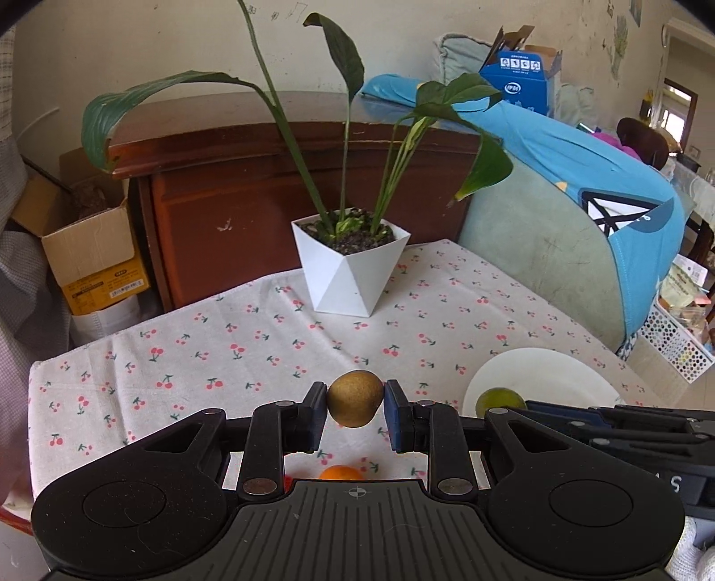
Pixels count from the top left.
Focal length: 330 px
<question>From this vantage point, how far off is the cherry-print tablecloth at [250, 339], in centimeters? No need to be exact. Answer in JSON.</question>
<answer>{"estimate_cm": 30}</answer>
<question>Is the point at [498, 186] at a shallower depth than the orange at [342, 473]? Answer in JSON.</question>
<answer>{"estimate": false}</answer>
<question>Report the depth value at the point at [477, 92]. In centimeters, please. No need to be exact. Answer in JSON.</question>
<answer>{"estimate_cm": 24}</answer>
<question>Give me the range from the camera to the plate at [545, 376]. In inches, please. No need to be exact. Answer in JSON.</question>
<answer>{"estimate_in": 11}</answer>
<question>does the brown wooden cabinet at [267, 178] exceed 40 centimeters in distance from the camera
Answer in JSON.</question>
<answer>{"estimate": false}</answer>
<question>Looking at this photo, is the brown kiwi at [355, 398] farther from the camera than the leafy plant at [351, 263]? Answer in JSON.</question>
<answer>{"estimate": false}</answer>
